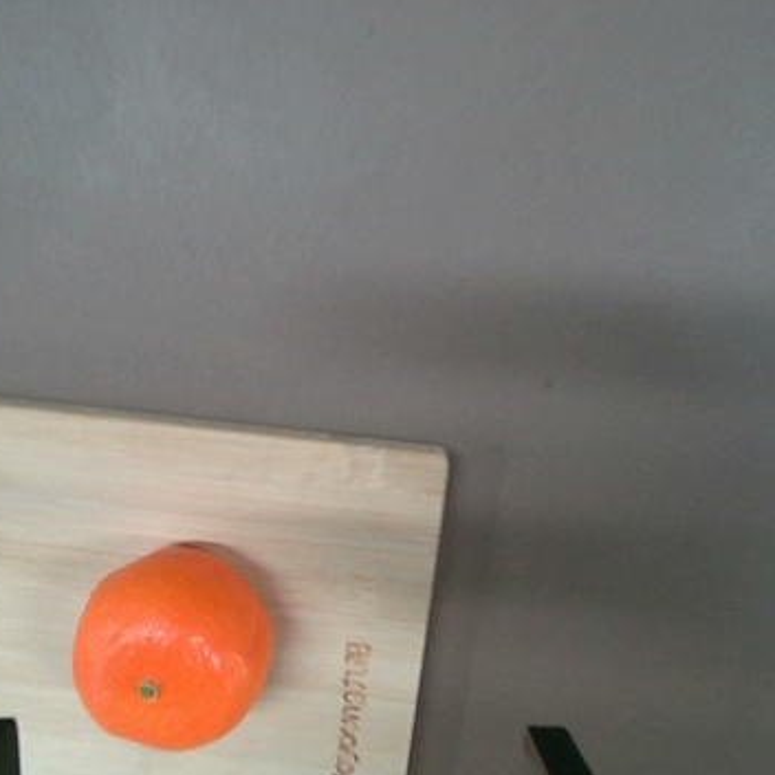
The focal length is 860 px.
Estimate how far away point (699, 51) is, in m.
0.303
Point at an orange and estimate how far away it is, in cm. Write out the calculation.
Pixel: (170, 650)
Endpoints: (82, 699), (264, 604)
Span in pixels = sqrt((264 - 82)^2 + (699 - 604)^2) = 205 px
True span: about 7.5 cm
Distance from the camera = focal length * true span / span in pixels = 860 * 7.5 / 205 = 31.5 cm
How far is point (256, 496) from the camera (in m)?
0.344
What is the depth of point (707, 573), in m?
0.352
